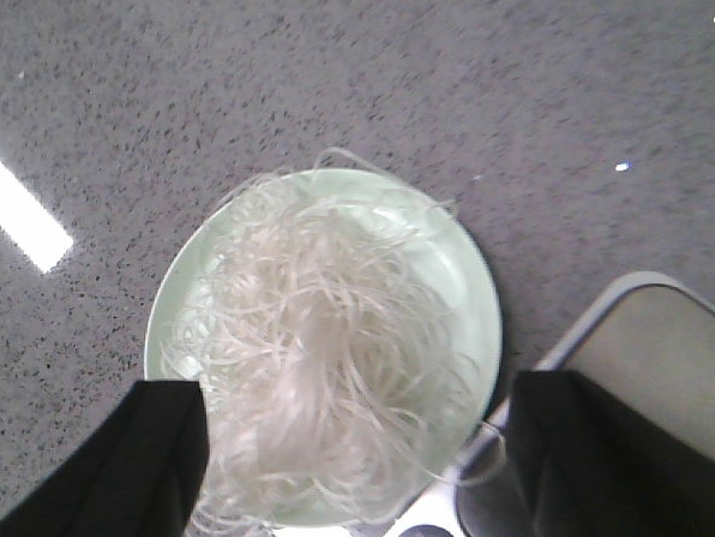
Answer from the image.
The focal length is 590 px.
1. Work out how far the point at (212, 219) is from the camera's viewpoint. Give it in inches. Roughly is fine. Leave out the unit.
13
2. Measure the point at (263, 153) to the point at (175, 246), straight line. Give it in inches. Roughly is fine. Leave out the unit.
3
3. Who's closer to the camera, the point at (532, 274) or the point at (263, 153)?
point at (532, 274)
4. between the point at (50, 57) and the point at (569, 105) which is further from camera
point at (50, 57)
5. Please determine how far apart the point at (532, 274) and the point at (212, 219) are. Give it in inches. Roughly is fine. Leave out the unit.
7
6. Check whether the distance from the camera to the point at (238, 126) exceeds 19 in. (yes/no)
no
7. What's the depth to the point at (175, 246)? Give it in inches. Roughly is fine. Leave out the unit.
14
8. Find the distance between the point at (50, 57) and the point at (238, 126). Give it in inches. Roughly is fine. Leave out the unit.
6
